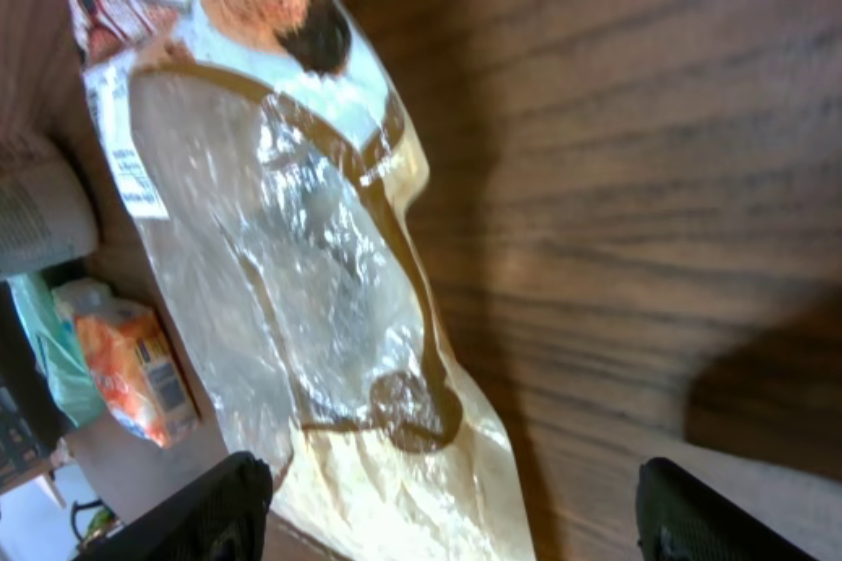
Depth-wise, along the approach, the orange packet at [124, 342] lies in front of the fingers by 0.15 metres.
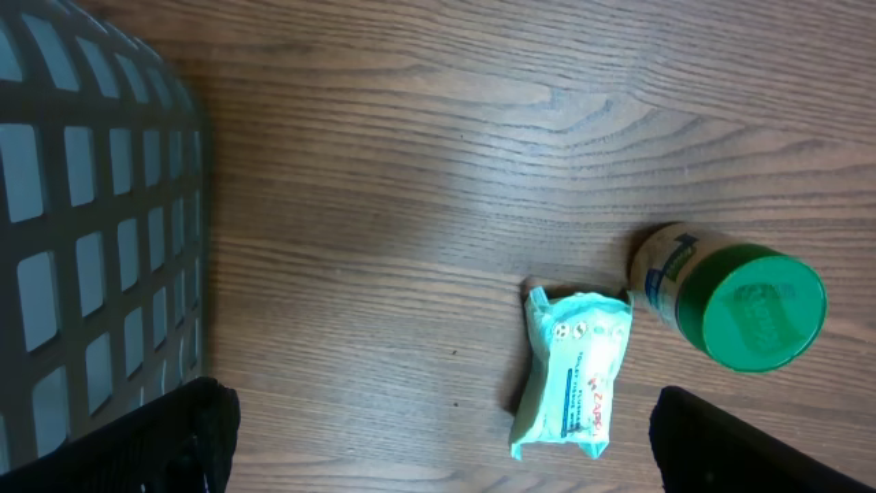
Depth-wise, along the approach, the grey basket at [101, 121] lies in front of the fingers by 0.08 metres.
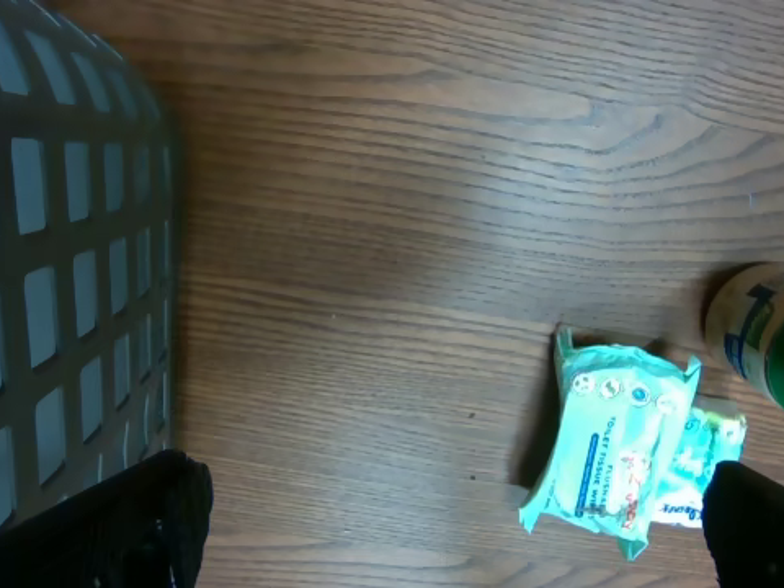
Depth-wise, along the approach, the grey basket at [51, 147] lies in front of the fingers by 0.07 metres.
